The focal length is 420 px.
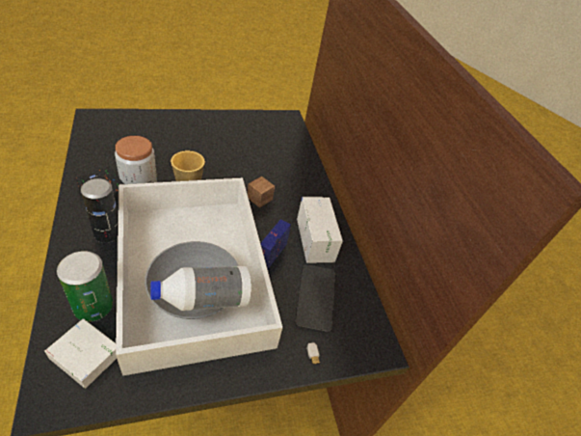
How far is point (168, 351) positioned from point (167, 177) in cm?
48.7

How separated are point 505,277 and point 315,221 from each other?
40.9 centimetres

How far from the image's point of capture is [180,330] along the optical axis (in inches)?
29.46

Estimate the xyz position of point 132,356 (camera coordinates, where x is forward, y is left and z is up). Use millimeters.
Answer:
(645, 244, -213)

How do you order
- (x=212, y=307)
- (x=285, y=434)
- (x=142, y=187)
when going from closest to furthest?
(x=212, y=307), (x=142, y=187), (x=285, y=434)

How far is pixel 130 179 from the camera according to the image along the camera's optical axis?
935 millimetres

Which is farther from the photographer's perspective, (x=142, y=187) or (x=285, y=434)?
(x=285, y=434)

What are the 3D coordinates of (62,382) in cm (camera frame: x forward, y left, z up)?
(66.2, 36.1, -26.0)

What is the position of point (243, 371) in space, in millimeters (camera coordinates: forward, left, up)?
(716, 81, -264)

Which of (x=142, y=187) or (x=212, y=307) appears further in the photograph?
(x=142, y=187)

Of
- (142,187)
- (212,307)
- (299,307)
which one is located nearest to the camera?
(212,307)

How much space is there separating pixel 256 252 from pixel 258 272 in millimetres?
40

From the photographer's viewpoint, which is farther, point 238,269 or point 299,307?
point 299,307

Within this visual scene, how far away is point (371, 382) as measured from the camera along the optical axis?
1000mm

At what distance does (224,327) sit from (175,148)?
1.781ft

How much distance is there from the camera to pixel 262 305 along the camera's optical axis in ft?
2.64

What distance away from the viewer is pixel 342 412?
1.20m

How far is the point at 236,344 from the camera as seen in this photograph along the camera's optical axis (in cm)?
70.5

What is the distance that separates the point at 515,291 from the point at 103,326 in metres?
1.62

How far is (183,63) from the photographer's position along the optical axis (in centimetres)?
263.4

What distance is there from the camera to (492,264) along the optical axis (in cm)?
58.6

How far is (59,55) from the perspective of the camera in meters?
2.48

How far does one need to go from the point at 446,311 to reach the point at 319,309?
23.8cm
